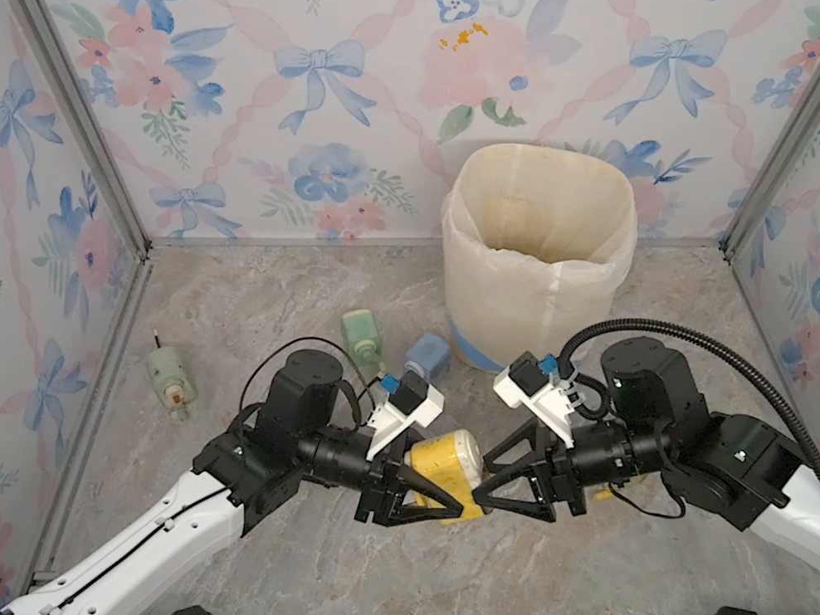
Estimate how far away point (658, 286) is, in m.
1.171
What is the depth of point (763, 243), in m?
1.180
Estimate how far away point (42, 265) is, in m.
0.950
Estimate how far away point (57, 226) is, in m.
0.991
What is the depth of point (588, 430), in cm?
59.7
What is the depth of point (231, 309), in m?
1.127
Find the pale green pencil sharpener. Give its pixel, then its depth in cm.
(172, 381), 94.3 cm
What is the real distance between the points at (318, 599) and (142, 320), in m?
0.598
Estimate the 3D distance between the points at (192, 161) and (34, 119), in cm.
26.2
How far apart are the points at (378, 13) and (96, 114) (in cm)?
50.6
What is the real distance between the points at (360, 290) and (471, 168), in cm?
34.1
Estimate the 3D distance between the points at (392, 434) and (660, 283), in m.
0.775
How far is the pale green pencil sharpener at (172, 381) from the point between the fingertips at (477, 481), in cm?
53.0
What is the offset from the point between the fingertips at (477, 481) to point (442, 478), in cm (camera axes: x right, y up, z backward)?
-3.7, 1.0, 2.5
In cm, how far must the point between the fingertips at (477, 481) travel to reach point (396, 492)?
9.1
